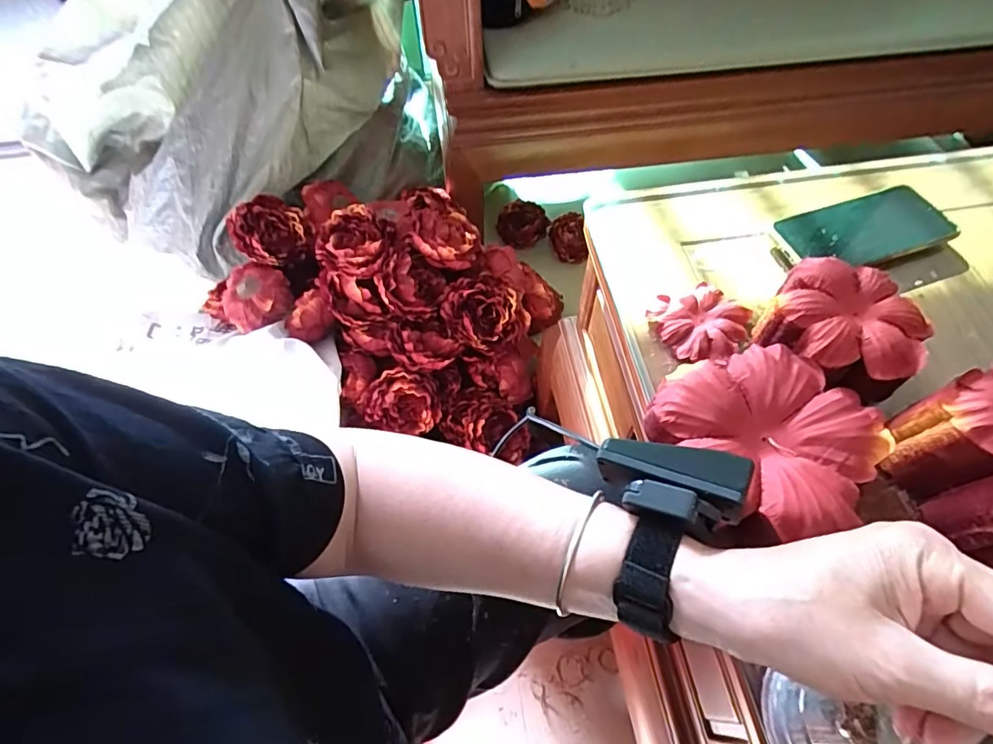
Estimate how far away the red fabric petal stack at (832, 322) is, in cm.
40.2
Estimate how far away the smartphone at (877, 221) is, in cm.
48.4
